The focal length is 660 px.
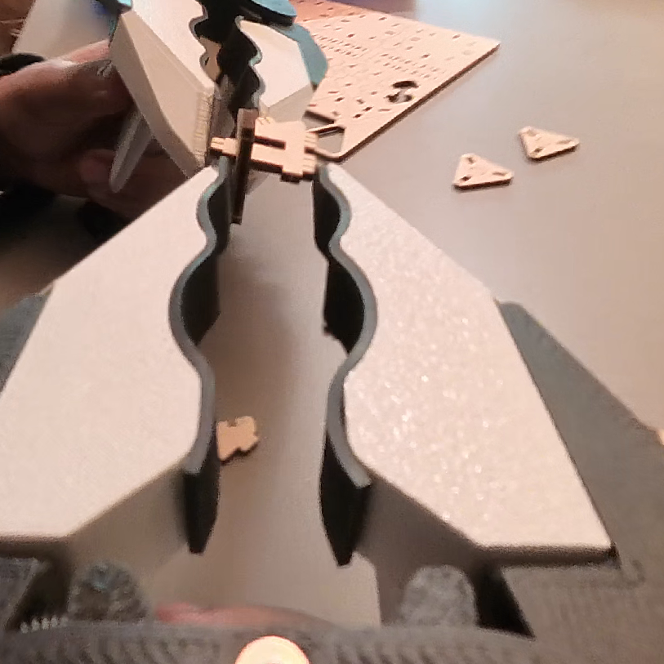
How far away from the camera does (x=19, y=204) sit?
31.2 cm

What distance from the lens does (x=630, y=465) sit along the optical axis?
77mm

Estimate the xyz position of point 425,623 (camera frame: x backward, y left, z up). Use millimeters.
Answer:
(-62, -8, -24)

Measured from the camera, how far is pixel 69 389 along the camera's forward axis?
0.079 metres

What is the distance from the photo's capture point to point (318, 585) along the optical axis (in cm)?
19.4

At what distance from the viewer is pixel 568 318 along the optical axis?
263 millimetres

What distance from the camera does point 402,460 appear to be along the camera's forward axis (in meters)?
0.075

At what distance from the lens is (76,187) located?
28.0 cm

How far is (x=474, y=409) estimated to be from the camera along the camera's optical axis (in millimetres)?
81

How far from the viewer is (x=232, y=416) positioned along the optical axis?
230 mm

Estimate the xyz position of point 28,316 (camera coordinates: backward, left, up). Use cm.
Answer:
(-8.8, 4.2, 0.3)
